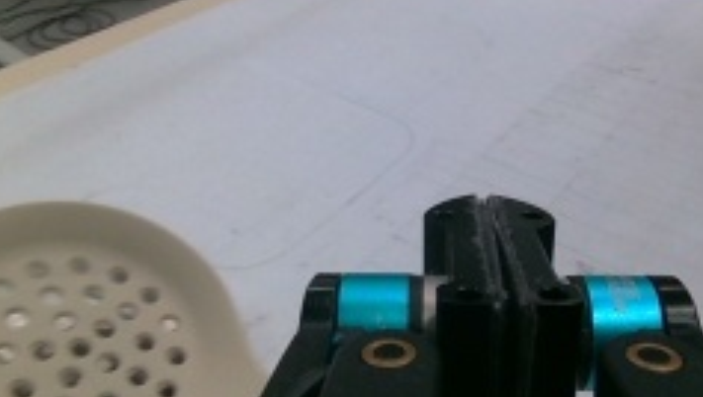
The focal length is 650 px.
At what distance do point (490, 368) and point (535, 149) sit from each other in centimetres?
28.5

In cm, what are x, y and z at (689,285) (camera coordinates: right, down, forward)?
(14.3, 3.7, 25.7)

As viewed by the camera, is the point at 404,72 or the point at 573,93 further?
the point at 404,72

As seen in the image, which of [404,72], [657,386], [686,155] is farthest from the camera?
[404,72]

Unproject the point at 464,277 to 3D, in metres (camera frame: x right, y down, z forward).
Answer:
(0.014, 0.009, 0.076)

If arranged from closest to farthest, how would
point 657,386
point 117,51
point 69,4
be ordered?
point 657,386 < point 117,51 < point 69,4

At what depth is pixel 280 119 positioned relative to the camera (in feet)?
1.219

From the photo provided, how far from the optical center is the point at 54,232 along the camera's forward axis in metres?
0.232

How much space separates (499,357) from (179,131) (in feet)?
1.041

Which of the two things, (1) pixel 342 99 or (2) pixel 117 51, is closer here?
(1) pixel 342 99

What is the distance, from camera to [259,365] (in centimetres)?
23.5

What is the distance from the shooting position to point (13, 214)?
8.84 inches

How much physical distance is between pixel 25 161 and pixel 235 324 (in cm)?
17.7

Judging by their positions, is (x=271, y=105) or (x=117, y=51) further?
(x=117, y=51)

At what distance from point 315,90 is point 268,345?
0.194 meters

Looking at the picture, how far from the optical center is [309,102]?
386 mm

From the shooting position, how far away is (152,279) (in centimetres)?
24.1

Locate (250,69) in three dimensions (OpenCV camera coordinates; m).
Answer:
(-0.062, -0.081, 0.419)

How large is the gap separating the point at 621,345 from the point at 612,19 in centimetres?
46.5

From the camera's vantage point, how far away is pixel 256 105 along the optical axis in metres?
0.384

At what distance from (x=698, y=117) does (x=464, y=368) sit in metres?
0.353

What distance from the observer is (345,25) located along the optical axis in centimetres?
47.0

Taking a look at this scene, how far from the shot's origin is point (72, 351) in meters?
0.219
